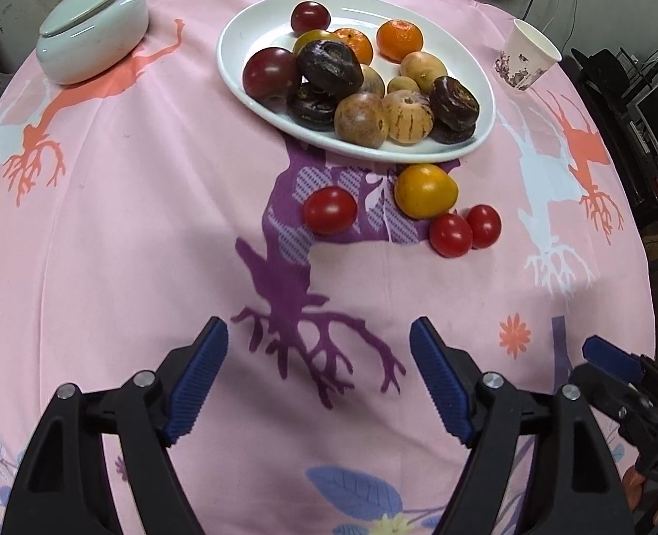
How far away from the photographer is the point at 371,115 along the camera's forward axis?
0.526 feet

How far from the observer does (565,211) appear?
0.232 m

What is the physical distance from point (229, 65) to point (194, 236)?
5.41 inches

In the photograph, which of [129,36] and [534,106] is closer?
[129,36]

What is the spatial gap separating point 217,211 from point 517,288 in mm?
228

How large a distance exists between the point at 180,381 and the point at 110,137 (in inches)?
8.35

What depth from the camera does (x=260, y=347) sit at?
0.537ft

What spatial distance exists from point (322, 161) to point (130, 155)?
146 millimetres

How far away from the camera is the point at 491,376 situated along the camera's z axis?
7.5 cm

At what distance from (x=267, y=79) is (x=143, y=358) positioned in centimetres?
18.8

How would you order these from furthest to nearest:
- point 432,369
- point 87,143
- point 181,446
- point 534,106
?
point 534,106 → point 87,143 → point 181,446 → point 432,369

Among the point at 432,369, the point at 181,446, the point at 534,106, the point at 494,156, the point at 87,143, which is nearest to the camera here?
the point at 432,369

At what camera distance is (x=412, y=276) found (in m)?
0.190

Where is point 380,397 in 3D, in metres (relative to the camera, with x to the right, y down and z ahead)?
(0.031, 0.079, 0.165)

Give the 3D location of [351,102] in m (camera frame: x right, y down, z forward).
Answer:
(0.014, -0.099, 0.160)

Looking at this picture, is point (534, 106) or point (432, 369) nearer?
point (432, 369)

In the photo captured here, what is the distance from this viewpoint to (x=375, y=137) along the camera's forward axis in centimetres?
16.9

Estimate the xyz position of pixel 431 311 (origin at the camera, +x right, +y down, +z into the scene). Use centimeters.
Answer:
(6.7, 3.0, 18.6)

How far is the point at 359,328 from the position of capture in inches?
6.90

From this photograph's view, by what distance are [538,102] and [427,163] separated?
27.6 cm

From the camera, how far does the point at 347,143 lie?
165 mm

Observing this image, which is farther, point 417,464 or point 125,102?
point 125,102

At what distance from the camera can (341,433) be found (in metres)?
0.158
